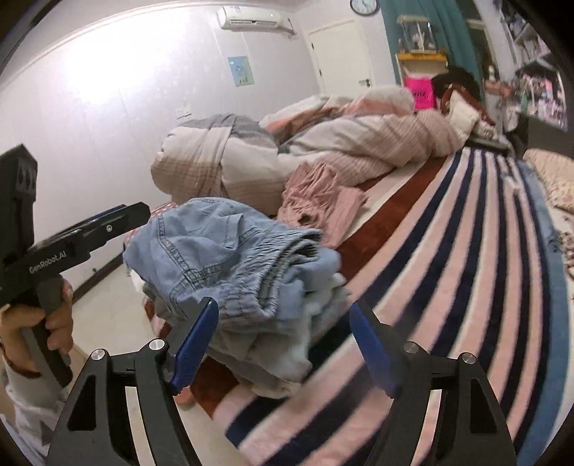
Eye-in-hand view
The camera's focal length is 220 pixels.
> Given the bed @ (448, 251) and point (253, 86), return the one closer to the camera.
the bed @ (448, 251)
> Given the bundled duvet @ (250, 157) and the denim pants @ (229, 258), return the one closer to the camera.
the denim pants
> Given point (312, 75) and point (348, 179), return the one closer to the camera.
point (348, 179)
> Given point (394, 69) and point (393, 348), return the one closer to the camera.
point (393, 348)
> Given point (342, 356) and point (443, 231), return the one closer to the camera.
point (342, 356)
